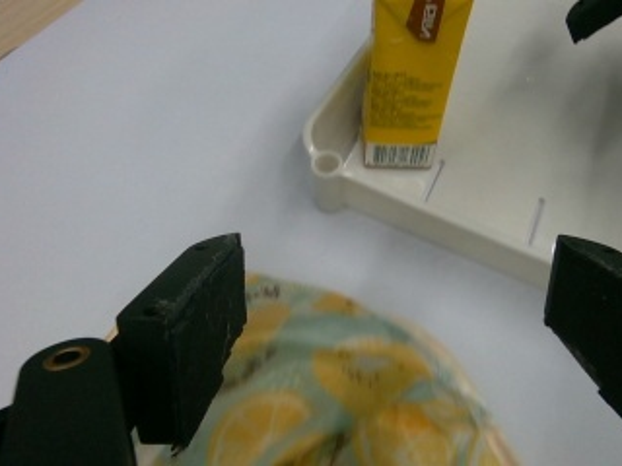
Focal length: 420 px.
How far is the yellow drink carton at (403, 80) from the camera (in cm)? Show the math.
Physical size: about 4.1 cm
Edge pixels: (367, 77), (450, 86)
Size in the image = sqrt((450 - 367)^2 + (86 - 77)^2) = 83 px
Distance = focal length * physical size / size in the image = 420 * 4.1 / 83 = 20.7 cm
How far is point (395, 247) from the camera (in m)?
0.235
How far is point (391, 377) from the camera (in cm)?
15.8
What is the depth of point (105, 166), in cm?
25.5
